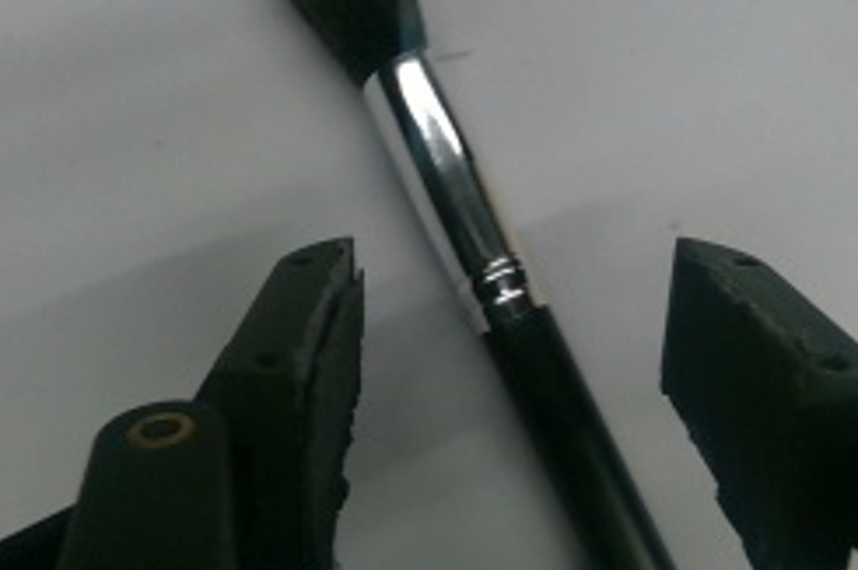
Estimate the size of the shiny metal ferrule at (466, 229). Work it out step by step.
Real span ≈ 4.8 cm
Opposite edges: (389, 63), (508, 319)
Apparent span = √((508 - 389)² + (319 - 63)²) = 282 px
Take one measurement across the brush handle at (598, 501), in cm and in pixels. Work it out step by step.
Real span ≈ 1.1 cm
Opposite edges: (570, 515), (633, 484)
Apparent span = √((633 - 570)² + (515 - 484)²) = 70 px
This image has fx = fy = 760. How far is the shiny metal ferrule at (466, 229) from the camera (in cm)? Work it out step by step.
Depth = focal length × real span / apparent span = 760 × 4.8 / 282 = 12.9 cm
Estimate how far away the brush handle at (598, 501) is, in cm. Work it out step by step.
Depth = focal length × real span / apparent span = 760 × 1.1 / 70 = 11.9 cm
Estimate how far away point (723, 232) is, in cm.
13.3
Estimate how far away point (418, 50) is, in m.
0.130
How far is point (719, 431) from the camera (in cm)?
8.5
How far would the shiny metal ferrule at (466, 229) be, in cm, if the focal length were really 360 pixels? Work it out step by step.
Depth = focal length × real span / apparent span = 360 × 4.8 / 282 = 6.1 cm
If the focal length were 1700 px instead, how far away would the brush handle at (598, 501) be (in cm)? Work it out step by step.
Depth = focal length × real span / apparent span = 1700 × 1.1 / 70 = 26.7 cm
